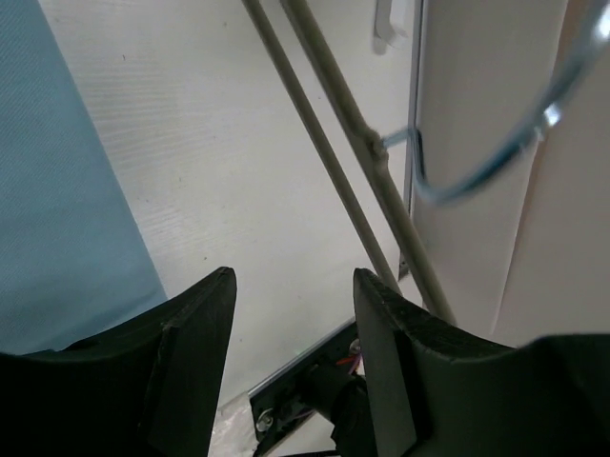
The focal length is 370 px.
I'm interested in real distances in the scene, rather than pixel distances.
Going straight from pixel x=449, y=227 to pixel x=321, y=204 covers 11.5 inches.
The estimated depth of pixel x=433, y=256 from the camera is 26.1 inches.
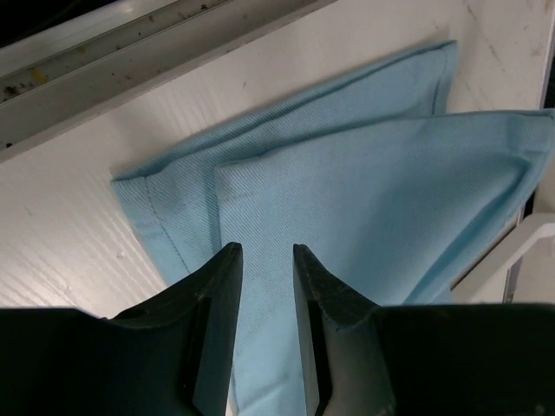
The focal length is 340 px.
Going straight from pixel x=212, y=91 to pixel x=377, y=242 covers 6.0 inches.
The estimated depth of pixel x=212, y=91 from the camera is 6.2 inches.
